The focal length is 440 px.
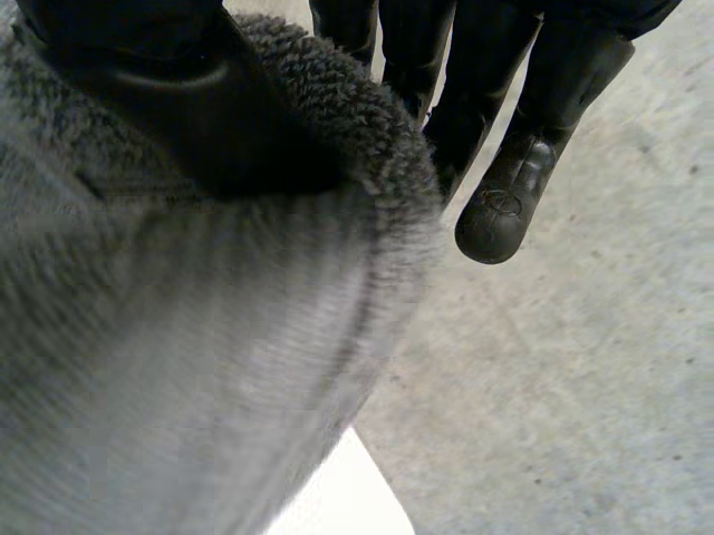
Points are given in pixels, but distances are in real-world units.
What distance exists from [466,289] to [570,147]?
0.779ft

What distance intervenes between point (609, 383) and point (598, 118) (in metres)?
0.36

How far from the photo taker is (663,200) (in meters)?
0.56

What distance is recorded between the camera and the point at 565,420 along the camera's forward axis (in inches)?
24.37

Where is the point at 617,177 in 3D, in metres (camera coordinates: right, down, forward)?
(0.348, -0.113, 0.574)

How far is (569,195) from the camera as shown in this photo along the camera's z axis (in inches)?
23.32

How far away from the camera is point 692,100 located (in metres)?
0.54

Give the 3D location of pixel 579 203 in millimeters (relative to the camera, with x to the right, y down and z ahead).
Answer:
(306, -82, 590)

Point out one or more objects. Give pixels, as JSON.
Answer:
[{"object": "towel", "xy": [169, 357]}]

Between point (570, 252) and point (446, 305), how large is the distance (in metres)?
0.18

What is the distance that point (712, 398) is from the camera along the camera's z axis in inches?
22.23

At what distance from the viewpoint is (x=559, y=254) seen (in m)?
0.60

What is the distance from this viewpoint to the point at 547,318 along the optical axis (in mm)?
615

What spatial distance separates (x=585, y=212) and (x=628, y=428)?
30.2 centimetres

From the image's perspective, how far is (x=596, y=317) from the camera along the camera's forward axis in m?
0.60
